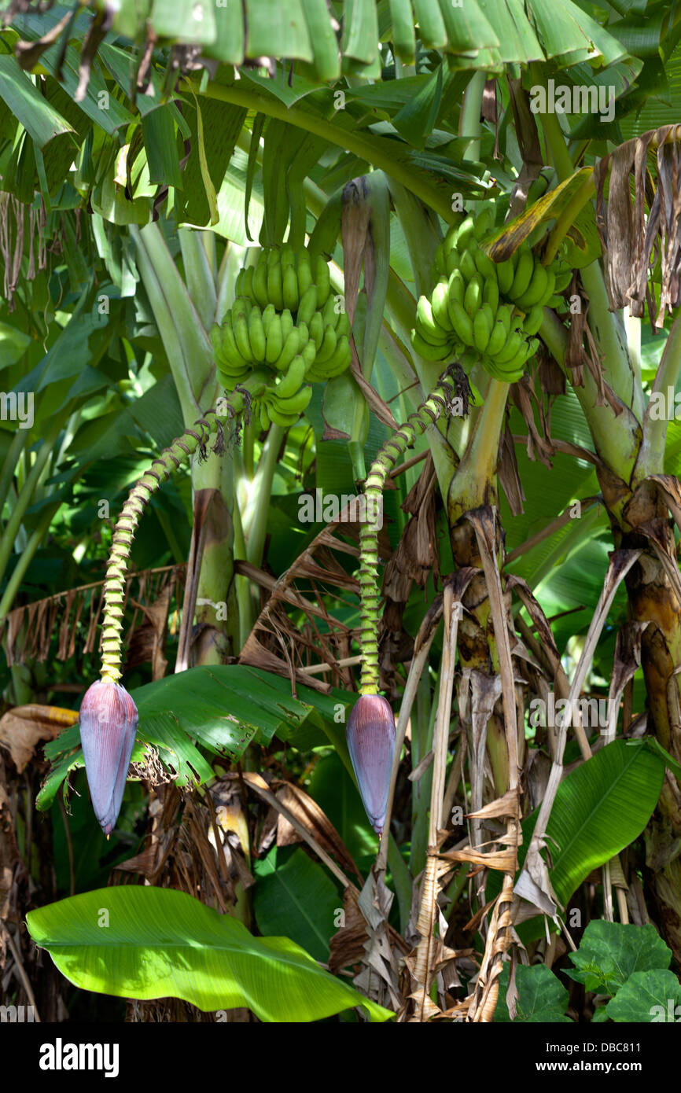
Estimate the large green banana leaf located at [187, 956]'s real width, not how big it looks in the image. around 0.7 ft
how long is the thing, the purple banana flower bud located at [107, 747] around 0.7 ft
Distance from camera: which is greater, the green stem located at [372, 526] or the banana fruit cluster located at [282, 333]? the banana fruit cluster
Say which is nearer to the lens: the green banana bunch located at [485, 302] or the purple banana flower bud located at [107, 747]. the purple banana flower bud
